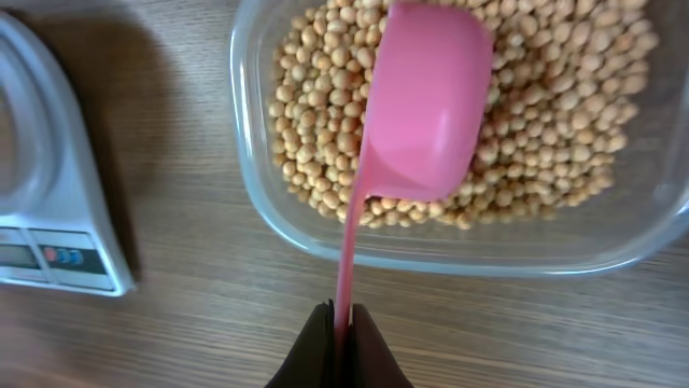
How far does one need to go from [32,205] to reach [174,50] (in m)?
0.16

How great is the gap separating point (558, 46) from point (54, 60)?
0.962 ft

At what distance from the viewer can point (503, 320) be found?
211 mm

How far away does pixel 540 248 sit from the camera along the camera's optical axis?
0.13m

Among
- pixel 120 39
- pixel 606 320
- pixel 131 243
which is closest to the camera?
pixel 606 320

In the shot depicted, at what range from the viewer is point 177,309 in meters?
0.28

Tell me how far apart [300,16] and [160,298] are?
0.26 m

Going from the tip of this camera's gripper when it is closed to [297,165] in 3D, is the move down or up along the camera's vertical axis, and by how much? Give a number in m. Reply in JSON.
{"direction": "up", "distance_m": 0.047}

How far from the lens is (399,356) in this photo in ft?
0.78

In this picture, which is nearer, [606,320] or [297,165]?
[297,165]

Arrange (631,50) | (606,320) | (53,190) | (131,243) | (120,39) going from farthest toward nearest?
(131,243)
(53,190)
(120,39)
(606,320)
(631,50)

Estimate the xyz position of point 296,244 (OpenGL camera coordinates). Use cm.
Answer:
(-1.9, -2.1, -14.7)

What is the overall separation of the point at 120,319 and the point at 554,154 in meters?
0.35

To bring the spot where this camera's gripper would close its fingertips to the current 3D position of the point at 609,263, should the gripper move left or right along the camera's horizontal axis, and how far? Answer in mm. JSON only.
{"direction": "right", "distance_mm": 92}

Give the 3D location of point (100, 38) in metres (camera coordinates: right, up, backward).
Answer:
(-0.159, 0.103, -0.229)

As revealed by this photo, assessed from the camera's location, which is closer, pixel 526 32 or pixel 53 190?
pixel 526 32

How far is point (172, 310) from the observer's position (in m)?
0.29

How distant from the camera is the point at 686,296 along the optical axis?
179 millimetres

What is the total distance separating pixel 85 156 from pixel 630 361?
0.37 meters

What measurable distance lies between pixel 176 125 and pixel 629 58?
0.24 m

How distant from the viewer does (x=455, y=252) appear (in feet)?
0.46

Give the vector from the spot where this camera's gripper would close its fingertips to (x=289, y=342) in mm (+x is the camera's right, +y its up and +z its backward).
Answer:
(-39, -77, -167)

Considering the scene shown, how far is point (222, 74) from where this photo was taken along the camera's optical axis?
0.21 m

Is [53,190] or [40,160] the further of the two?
[53,190]

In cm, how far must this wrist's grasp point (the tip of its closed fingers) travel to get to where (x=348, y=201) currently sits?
6.4

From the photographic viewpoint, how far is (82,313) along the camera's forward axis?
12.63 inches

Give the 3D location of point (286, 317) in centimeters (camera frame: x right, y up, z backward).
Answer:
(-4.0, -9.1, -25.6)
